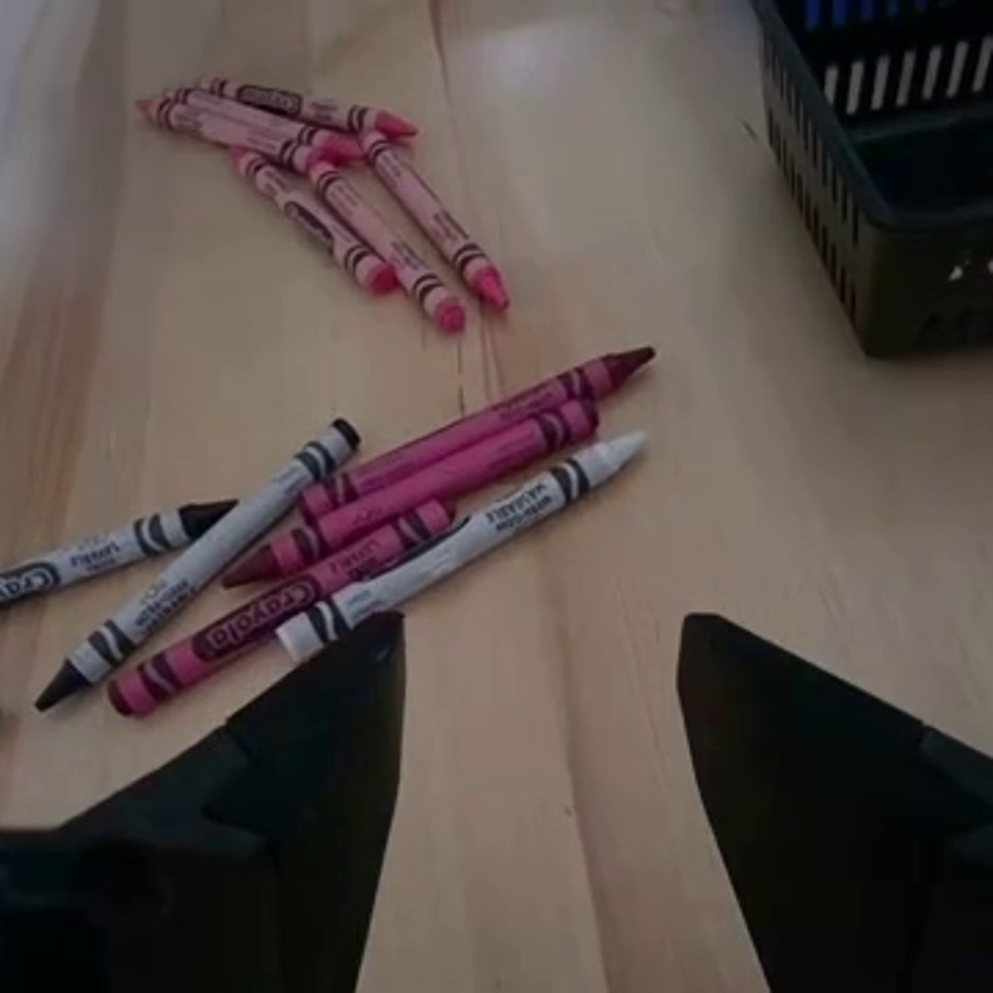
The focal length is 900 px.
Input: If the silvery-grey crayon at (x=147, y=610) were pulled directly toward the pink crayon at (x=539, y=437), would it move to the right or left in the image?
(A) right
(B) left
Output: A
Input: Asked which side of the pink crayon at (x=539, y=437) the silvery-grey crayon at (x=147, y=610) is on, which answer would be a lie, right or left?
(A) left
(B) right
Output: B
